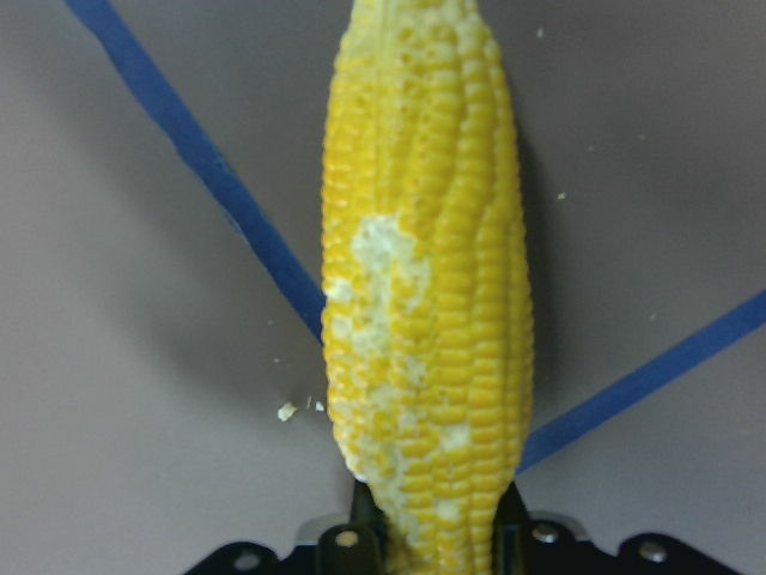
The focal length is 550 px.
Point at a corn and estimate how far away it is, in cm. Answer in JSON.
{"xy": [426, 318], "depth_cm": 11.4}
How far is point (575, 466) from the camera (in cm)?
17.2
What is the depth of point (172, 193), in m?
0.151
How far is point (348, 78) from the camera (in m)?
0.113
